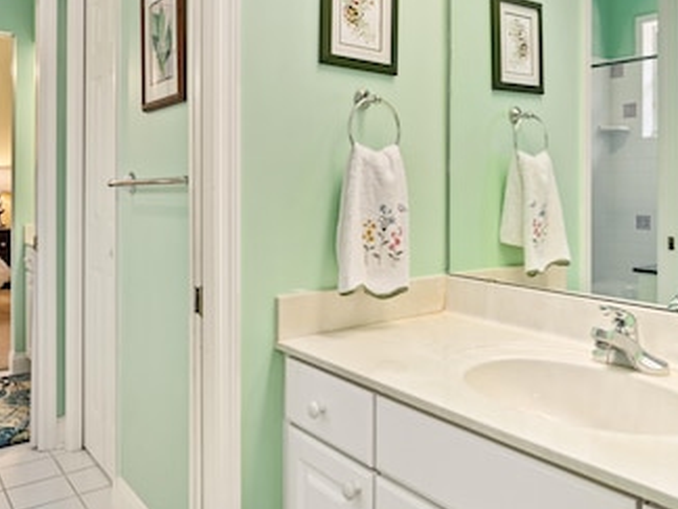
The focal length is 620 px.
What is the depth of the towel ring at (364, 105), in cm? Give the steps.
Opposite edges: (355, 93), (355, 142)
Physical span ≈ 13.1 cm
Span in pixels = 142 − 93 = 49 px
Depth = focal length × physical span ÷ span in pixels = 620 × 13.1 ÷ 49 = 165.8 cm
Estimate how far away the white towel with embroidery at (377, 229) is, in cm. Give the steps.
Opposite edges: (373, 148), (373, 296)
Physical span ≈ 38.5 cm
Span in pixels = 296 − 148 = 148 px
Depth = focal length × physical span ÷ span in pixels = 620 × 38.5 ÷ 148 = 161.3 cm
